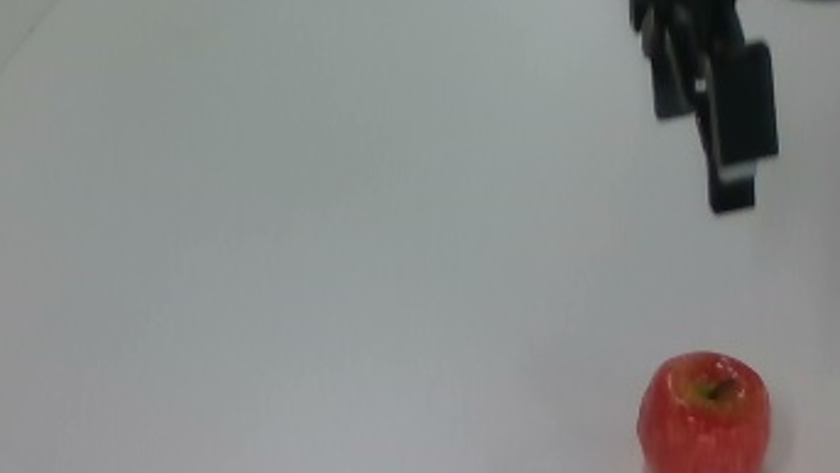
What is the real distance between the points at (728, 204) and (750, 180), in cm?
1.7
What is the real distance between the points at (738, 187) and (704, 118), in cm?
4.1
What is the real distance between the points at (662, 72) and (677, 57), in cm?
8.7
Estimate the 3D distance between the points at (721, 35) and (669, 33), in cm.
3.2
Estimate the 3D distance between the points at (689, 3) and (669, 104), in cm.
13.3
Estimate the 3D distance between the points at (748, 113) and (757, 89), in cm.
1.3
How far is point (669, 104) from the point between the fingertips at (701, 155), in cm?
4.4
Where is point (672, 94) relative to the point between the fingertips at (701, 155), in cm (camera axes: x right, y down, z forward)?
-0.7, -3.3, 3.1
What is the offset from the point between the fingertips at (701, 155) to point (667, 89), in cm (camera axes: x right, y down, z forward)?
-1.0, -3.5, 2.9
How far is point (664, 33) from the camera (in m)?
0.744
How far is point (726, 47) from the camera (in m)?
0.701
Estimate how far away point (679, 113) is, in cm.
83.8
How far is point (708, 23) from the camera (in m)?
0.716
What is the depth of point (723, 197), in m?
0.747
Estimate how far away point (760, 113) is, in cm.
70.3
